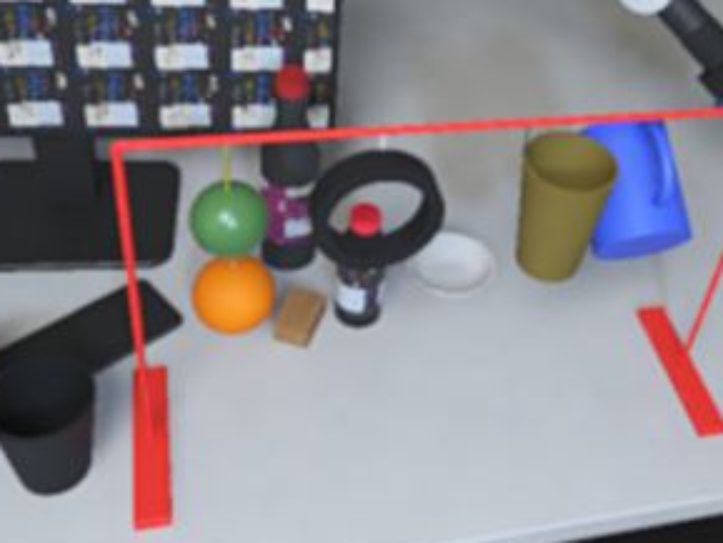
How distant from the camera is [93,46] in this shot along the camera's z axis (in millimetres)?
948

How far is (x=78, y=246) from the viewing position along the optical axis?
105.8 cm

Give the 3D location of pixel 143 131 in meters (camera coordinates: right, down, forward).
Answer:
(-0.219, -0.144, 1.024)

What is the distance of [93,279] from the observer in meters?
1.041

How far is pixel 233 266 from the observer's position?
0.957m

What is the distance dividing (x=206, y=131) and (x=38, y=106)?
159 millimetres

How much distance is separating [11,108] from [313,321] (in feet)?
1.179

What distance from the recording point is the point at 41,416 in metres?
0.885

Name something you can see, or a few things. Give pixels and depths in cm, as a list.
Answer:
- ball [228,218]: 70.2 cm
- bottle [288,176]: 96.7 cm
- phone [96,331]: 98.2 cm

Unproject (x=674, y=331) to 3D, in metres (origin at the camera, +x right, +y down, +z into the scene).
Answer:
(0.327, 0.064, 1.011)

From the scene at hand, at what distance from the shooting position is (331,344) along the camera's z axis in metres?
0.995

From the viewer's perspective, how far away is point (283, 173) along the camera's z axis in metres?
0.965

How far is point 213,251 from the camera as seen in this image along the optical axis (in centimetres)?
71.8
